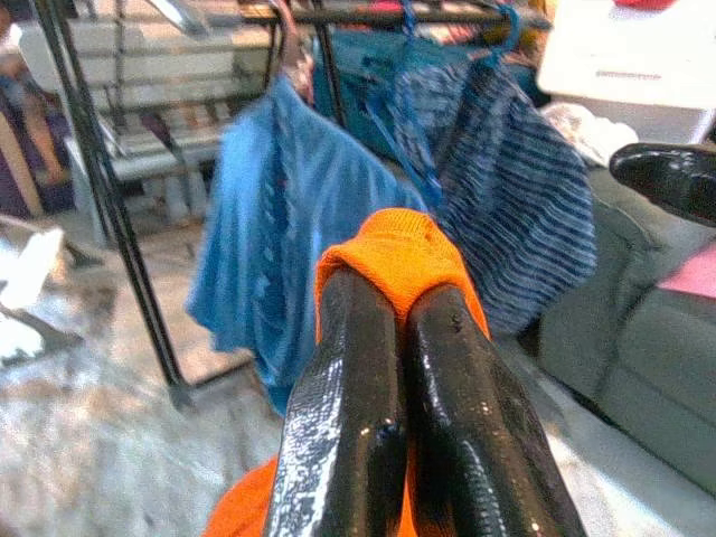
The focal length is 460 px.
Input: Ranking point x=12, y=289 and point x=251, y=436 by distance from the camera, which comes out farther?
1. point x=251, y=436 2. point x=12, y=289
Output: 2. point x=12, y=289
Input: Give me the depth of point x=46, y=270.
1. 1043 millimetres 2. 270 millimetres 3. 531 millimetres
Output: 1. 1043 millimetres
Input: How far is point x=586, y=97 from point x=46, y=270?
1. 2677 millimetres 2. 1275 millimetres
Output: 2. 1275 millimetres
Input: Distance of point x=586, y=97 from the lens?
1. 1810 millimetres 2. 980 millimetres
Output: 2. 980 millimetres
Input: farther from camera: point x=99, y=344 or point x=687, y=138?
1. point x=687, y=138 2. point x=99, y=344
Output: 2. point x=99, y=344
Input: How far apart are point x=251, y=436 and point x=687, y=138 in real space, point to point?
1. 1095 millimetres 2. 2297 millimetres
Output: 1. 1095 millimetres
